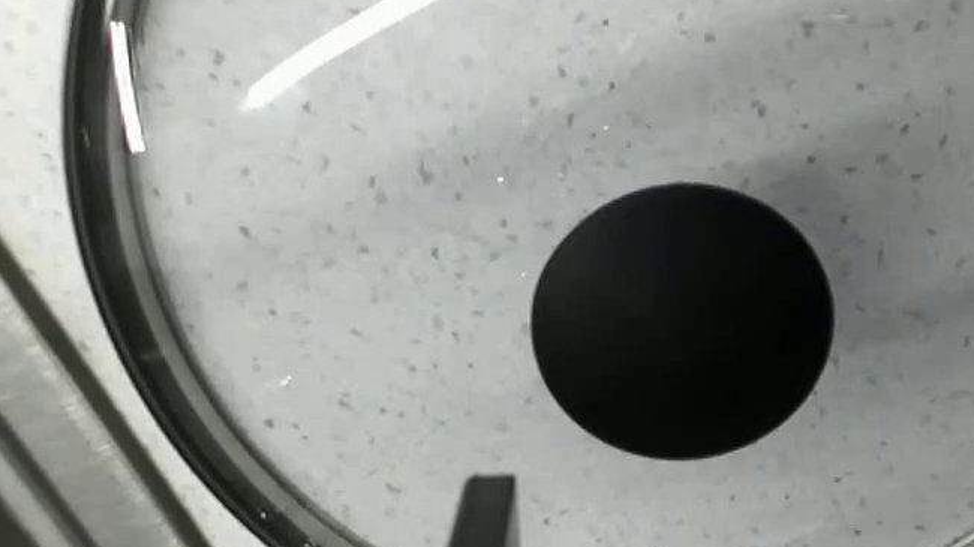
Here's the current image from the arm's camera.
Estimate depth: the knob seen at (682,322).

0.209 m

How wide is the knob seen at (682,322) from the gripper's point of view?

0.058 m

